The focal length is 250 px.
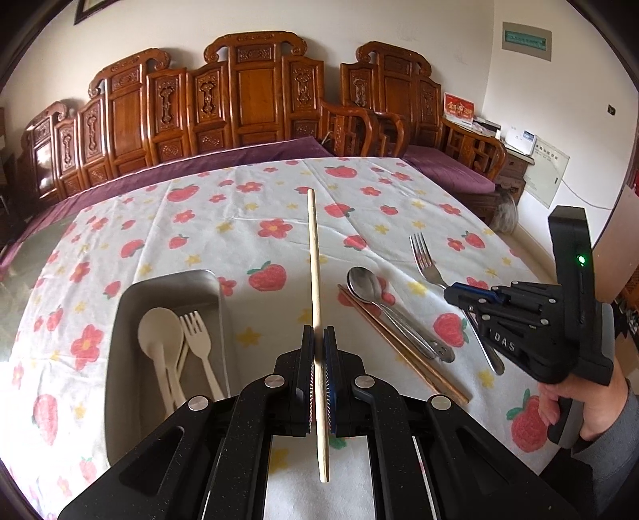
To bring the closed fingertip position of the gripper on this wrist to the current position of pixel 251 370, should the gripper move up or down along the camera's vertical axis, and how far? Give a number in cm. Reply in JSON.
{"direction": "down", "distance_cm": 6.1}

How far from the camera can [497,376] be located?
8.44 inches

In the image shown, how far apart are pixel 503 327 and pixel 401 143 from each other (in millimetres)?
799

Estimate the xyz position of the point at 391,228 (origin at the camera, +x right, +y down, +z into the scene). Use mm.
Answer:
(124, -75, 406)

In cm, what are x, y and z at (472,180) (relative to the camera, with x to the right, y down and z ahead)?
(70.5, -42.0, 91.2)

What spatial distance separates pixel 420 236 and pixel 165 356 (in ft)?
1.343

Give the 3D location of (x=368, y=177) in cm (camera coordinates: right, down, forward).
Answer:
(12.2, -23.3, 56.3)

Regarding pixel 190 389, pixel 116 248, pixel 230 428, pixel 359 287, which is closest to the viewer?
pixel 230 428

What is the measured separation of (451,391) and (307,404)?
0.210 meters

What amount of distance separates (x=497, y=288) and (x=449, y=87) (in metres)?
1.785

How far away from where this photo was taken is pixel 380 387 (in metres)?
0.076

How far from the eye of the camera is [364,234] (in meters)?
0.387

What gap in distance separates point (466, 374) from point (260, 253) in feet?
1.013

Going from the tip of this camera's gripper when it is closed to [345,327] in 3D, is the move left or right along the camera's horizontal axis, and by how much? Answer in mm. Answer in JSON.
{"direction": "right", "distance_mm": 29}

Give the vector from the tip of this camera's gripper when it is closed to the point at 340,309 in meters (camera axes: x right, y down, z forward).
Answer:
(0.025, 0.008, 0.149)

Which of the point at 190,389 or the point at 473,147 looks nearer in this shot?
the point at 190,389

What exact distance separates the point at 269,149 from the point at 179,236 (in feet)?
2.694

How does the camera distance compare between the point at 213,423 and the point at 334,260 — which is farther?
the point at 334,260

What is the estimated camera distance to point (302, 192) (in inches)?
18.94

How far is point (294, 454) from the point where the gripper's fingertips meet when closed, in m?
0.126

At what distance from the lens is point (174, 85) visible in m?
0.789

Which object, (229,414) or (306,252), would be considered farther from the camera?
(306,252)

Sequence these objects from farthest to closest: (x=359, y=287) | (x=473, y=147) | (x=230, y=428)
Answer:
(x=473, y=147) → (x=359, y=287) → (x=230, y=428)

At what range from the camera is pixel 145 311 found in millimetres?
227

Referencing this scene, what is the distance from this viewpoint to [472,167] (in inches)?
44.30

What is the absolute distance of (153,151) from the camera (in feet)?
3.041

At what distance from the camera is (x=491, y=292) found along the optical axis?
7.42 inches
